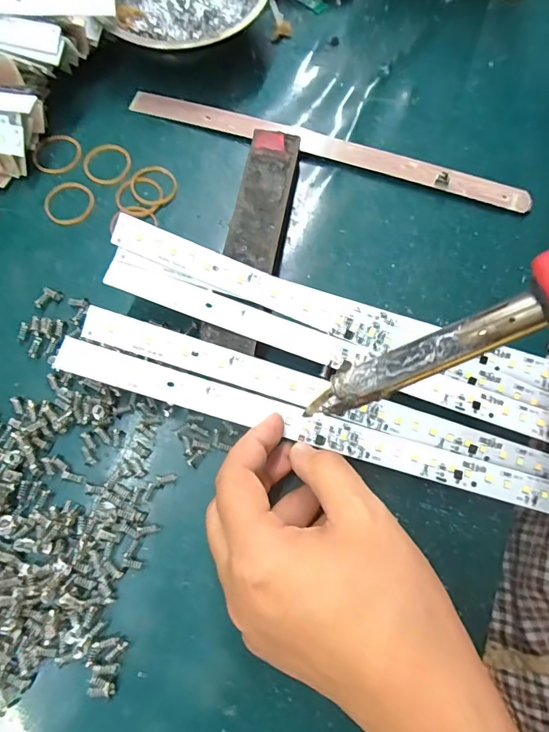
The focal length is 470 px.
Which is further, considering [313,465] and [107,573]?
[107,573]

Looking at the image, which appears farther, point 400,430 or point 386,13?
point 386,13

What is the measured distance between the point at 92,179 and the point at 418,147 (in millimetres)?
226

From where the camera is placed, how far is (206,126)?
0.33m

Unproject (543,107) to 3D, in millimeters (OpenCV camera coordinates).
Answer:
(193, -186, 335)

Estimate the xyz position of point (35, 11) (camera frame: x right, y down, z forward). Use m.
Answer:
(-0.154, -0.229, 0.301)

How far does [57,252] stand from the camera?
29.9 cm

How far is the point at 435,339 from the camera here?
0.18m

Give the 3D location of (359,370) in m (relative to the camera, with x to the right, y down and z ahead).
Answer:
(0.036, 0.002, 0.197)

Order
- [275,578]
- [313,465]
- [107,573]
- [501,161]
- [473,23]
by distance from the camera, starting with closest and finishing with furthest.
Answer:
1. [275,578]
2. [313,465]
3. [107,573]
4. [501,161]
5. [473,23]

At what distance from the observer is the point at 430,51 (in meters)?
0.36

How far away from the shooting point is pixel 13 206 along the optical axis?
30.9cm

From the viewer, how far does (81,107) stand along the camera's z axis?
0.34 meters

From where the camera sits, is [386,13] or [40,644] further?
[386,13]

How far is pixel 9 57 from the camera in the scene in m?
0.30

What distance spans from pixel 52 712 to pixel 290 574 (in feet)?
0.48

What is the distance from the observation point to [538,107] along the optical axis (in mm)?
333

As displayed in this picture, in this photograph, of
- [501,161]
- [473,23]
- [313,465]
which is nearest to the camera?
[313,465]

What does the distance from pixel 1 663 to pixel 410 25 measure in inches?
19.34

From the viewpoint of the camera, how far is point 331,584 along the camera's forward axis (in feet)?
0.55

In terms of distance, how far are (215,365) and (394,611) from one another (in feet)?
0.47

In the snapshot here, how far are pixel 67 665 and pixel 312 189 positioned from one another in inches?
12.01

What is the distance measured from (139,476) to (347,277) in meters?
0.17
